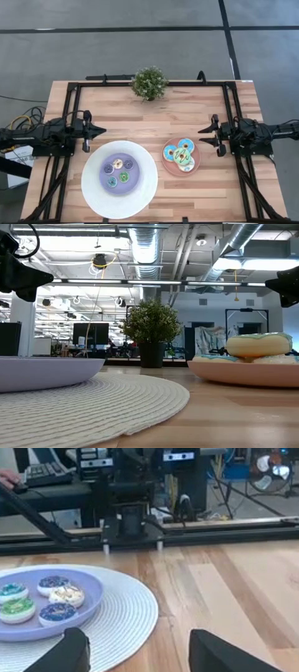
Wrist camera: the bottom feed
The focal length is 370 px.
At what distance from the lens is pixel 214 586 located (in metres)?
0.571

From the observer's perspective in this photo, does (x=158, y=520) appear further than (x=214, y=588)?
Yes

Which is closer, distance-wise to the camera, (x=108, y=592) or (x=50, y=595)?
(x=50, y=595)

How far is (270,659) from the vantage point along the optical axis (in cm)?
39.2

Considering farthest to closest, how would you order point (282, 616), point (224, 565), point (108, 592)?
1. point (224, 565)
2. point (108, 592)
3. point (282, 616)

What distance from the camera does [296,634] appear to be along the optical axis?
0.440 meters

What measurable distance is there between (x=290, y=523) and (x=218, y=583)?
0.319 meters

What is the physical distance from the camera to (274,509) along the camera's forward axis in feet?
11.556

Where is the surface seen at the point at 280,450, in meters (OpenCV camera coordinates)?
(1.270, -1.070, 3.885)

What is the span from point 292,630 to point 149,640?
16.7 cm

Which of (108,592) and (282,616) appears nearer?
(282,616)

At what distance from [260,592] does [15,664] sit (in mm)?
346

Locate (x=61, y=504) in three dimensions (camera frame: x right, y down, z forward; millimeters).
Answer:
(-258, -162, 1071)

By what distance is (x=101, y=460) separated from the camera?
55.9 cm

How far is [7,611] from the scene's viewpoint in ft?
1.570

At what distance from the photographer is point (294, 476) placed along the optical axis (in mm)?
3971

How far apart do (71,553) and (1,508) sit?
0.273m

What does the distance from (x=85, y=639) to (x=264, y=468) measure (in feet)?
13.453

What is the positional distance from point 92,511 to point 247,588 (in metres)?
0.673

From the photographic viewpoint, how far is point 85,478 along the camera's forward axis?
0.567 m

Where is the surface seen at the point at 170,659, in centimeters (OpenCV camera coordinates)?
(2.1, 10.6, 39.3)

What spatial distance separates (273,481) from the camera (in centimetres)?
397.1

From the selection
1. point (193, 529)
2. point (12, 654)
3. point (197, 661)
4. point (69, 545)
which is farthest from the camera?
point (193, 529)
